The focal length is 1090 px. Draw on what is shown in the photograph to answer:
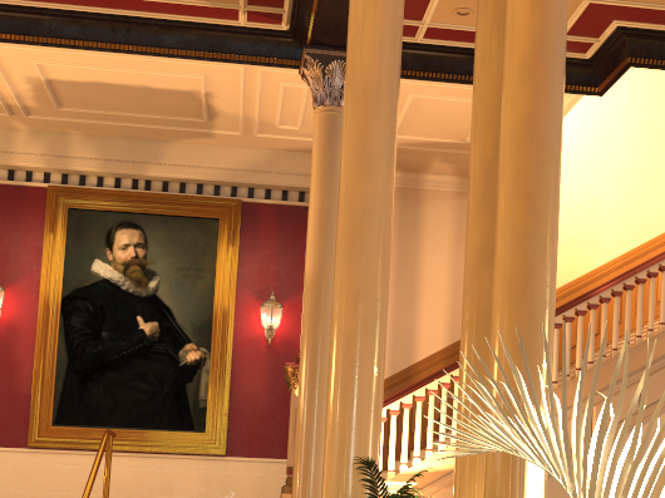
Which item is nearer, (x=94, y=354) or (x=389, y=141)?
(x=389, y=141)

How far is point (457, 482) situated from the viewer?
6.61 m

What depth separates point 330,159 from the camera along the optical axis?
33.3 ft

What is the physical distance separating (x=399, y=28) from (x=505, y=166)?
143cm

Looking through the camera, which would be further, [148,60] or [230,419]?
[230,419]

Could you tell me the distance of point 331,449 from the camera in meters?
6.53

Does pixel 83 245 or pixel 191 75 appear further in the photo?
pixel 83 245

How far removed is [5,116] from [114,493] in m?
4.94

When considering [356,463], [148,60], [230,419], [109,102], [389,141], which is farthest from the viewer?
[230,419]

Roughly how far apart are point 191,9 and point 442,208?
6.11 m

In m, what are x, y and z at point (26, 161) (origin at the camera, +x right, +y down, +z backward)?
(-3.92, -1.09, -14.53)

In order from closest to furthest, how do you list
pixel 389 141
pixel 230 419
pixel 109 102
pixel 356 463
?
pixel 356 463
pixel 389 141
pixel 109 102
pixel 230 419

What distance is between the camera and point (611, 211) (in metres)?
15.8

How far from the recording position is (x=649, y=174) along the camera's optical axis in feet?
52.2

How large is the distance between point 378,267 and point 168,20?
4792mm

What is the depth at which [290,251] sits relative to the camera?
1497 cm

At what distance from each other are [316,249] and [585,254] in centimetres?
675

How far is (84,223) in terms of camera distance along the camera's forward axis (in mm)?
14782

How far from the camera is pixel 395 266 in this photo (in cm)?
1532

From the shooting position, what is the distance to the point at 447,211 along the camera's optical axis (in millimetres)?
15540

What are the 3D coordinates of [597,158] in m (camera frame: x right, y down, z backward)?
(3.82, -1.29, -15.90)

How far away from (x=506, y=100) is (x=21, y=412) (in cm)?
985

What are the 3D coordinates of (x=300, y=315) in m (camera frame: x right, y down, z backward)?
(-0.41, 0.91, -14.81)
